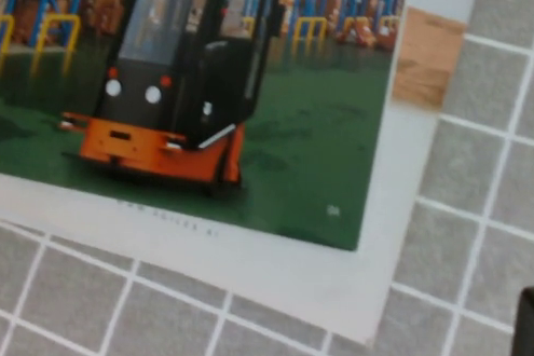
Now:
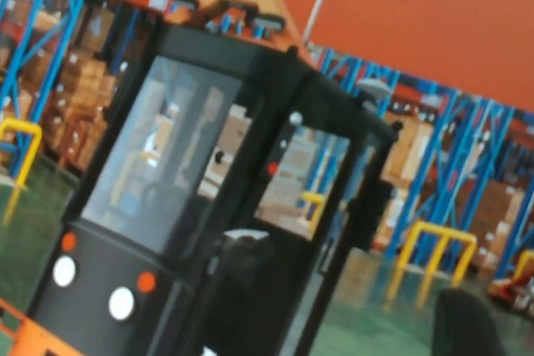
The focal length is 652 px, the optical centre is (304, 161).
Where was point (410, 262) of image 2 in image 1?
[299, 36]
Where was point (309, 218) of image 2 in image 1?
[247, 29]
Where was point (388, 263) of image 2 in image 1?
[289, 39]
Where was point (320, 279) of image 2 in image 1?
[259, 55]
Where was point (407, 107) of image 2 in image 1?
out of view
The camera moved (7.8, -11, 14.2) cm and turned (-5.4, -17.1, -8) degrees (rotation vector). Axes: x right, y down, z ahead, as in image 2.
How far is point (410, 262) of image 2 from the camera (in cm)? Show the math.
In image 1: (299, 36)
Lens distortion: small
Without the rotation = (299, 36) rotated by (5.4, 17.1, 8) degrees = (525, -22)
Parallax in y = -22 - 262 = -284 px
Pixels from centre = -22 - 161 = -183 px
Depth = (focal length * move down - pixels from centre * move ahead) / parallax = (652 * (-11) - (-183) * 14.2) / (-284) = (-7172 - (-2598.6)) / (-284) = -4573.4 / (-284) = 16.1 cm
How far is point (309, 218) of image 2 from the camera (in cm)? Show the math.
In image 1: (247, 29)
Lens distortion: small
Without the rotation = (247, 29) rotated by (5.4, 17.1, 8) degrees = (469, -34)
Parallax in y = -34 - 218 = -252 px
Pixels from centre = -34 - 161 = -195 px
Depth = (focal length * move down - pixels from centre * move ahead) / parallax = (652 * (-11) - (-195) * 14.2) / (-252) = (-7172 - (-2769)) / (-252) = -4403 / (-252) = 17.5 cm
